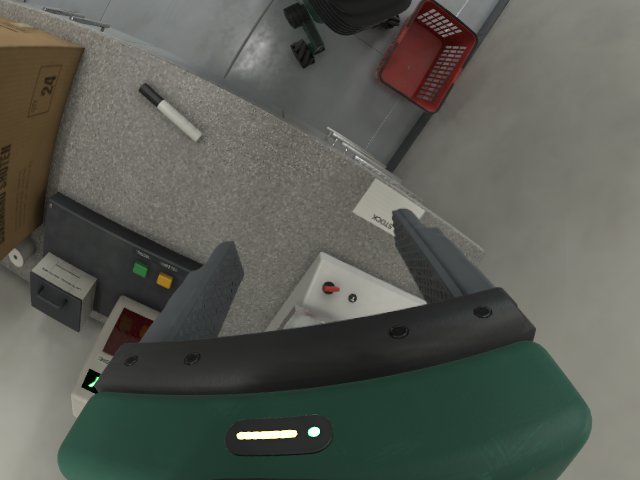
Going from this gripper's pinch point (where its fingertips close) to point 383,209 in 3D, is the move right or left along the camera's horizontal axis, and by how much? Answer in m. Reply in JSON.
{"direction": "right", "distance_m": 0.122}

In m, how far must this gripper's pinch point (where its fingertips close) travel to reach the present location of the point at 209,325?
0.08

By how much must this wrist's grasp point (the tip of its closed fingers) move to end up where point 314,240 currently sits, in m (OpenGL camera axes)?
(-0.007, 0.001, -0.406)

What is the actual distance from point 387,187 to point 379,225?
0.254ft

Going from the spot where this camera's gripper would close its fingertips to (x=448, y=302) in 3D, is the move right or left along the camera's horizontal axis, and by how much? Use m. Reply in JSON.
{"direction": "right", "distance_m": 0.035}

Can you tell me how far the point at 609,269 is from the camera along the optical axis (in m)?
0.42

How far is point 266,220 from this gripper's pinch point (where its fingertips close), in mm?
387

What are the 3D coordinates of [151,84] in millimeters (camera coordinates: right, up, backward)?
(-273, 252, -415)

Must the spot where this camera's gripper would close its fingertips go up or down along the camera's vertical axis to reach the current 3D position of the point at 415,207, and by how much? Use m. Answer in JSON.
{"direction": "up", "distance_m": 0.065}

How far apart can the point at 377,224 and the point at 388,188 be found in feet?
0.24

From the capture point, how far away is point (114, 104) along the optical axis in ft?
1.37

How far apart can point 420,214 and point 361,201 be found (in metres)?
0.13

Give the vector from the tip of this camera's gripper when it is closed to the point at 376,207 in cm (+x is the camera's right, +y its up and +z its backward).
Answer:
(10.8, 6.2, -38.7)

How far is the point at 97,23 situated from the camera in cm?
46.3

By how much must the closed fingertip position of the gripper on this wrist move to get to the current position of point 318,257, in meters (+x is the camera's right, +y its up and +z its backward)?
(0.000, -0.030, -0.396)

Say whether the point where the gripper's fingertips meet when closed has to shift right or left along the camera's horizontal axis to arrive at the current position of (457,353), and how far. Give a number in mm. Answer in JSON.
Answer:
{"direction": "right", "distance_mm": 31}

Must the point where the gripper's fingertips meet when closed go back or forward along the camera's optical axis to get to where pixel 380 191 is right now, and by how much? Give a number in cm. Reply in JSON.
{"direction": "forward", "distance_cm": 37.2}

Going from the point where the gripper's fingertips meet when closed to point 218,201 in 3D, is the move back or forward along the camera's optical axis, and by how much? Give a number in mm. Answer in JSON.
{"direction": "forward", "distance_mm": 344}

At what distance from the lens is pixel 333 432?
1.77 inches

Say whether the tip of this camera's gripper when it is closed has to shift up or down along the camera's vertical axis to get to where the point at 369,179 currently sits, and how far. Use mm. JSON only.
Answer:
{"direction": "up", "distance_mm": 110}
